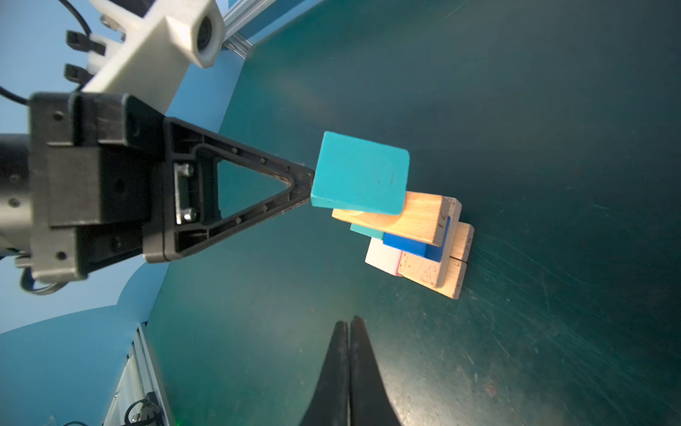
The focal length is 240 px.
Pixel (605, 325) has a depth from the camera of 0.126 meters.
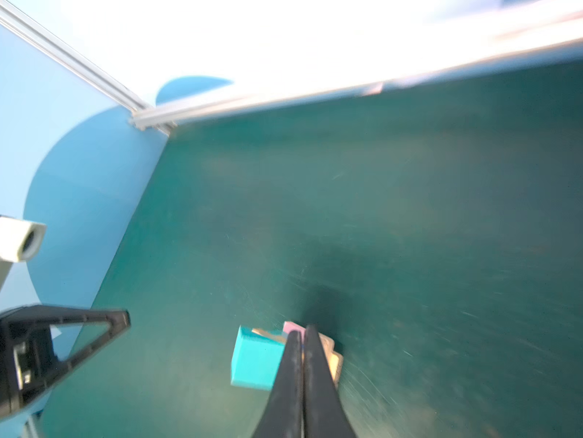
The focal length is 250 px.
Pixel (449, 192) has a depth from the camera of 0.274 meters.
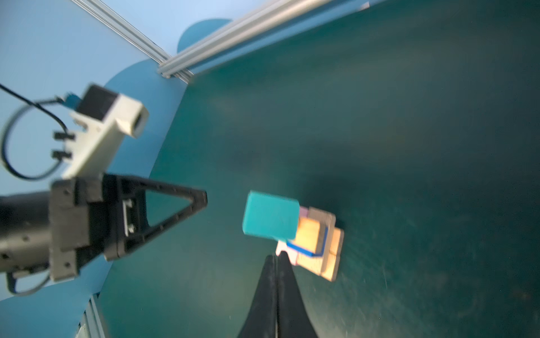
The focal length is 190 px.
Pixel (349, 231) has a depth from the camera of 0.221 meters.
